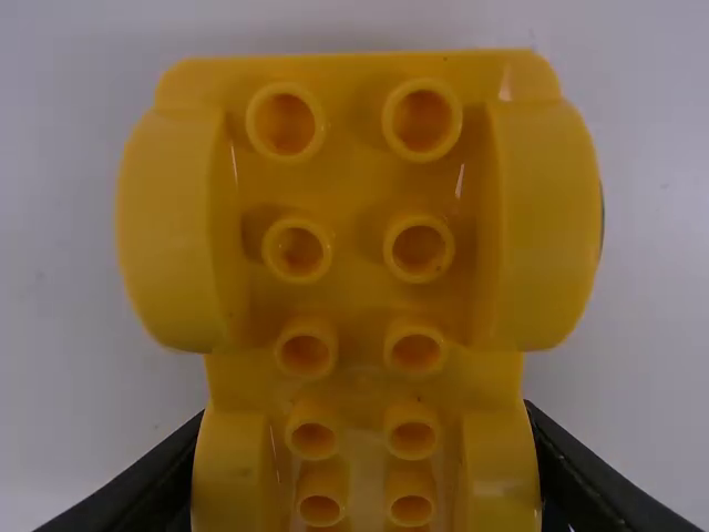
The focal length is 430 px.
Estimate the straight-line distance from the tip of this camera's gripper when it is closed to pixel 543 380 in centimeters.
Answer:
4.1

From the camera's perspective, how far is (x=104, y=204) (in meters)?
0.08

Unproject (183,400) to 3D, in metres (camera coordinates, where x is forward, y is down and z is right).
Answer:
(0.100, 0.030, -0.042)

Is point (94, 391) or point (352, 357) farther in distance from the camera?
point (94, 391)

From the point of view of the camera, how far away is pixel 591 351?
9.5cm

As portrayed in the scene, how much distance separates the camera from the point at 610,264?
3.46 inches

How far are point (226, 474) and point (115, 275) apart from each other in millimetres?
48

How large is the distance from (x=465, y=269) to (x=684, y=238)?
0.179ft

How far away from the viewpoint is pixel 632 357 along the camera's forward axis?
9.6 cm

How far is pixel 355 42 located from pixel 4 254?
0.08 m

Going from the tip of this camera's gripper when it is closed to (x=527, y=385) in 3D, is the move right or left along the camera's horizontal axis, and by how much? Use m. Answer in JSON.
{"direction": "right", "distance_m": 0.037}

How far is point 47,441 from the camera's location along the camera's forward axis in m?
0.10

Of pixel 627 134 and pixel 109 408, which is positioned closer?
pixel 627 134

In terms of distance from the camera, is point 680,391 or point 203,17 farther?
point 680,391

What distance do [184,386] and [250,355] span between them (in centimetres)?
4.0

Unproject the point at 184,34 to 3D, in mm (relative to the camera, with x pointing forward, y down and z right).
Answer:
(73, -40, -30)

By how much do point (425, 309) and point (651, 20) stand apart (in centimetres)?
6.2

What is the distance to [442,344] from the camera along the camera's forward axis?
65mm

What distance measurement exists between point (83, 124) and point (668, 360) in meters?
0.13

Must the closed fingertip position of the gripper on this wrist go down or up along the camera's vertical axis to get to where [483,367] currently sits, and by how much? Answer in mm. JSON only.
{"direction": "up", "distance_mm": 19}

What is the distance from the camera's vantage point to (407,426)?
7.4 centimetres

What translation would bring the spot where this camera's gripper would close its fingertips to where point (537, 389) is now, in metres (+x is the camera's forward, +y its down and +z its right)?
(0.004, -0.007, 0.039)

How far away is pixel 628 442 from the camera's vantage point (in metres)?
0.10

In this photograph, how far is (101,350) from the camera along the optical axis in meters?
0.10

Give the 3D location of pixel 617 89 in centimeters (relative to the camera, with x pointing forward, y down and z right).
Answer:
(7.6, -3.2, 4.5)
